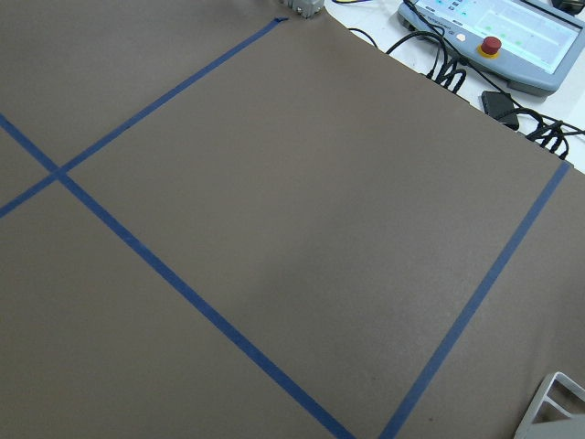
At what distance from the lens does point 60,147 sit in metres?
0.445

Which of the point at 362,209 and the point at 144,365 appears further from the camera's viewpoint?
the point at 362,209

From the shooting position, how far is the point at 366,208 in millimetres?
440

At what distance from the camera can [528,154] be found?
496mm

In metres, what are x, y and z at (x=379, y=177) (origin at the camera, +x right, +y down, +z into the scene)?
(0.094, -0.044, 0.462)

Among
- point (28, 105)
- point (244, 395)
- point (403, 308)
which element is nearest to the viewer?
point (244, 395)

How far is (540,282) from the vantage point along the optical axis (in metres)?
0.416

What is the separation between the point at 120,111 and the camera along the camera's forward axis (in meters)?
0.476

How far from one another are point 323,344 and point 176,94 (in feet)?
1.074

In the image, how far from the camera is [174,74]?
1.674ft

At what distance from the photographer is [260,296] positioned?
0.385 meters

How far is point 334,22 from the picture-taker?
579 millimetres

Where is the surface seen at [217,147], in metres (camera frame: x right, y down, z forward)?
(-0.084, -0.077, 0.463)

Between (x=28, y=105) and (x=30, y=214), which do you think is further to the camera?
(x=28, y=105)

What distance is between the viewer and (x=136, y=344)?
0.355 m

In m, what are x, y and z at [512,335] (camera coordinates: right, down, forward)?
(0.201, 0.108, 0.388)

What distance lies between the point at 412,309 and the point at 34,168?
400 mm

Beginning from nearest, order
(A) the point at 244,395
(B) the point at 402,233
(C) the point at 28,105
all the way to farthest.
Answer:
(A) the point at 244,395
(B) the point at 402,233
(C) the point at 28,105

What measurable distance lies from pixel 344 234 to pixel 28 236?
11.79 inches

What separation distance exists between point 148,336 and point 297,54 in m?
0.385

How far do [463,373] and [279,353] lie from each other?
0.161 m

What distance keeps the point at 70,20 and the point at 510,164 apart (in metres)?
0.572
